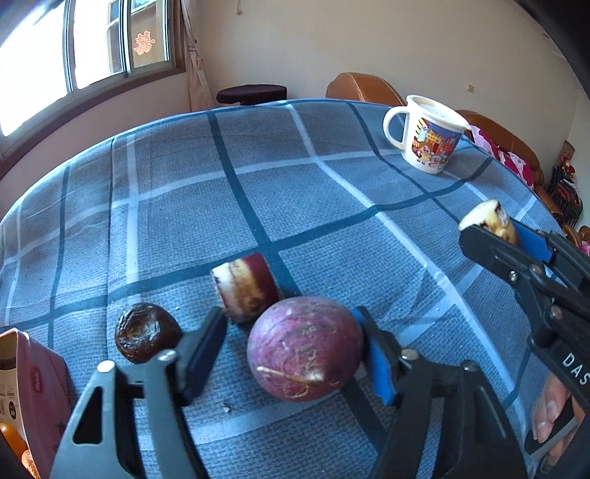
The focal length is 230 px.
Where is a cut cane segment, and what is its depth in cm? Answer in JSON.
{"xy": [248, 286], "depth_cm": 10.9}
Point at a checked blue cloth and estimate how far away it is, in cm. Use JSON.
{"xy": [258, 177], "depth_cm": 21.8}
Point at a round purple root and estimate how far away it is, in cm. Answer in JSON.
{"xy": [305, 348], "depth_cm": 7.3}
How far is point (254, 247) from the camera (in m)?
0.163
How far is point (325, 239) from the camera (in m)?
0.171
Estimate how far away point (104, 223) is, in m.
0.162
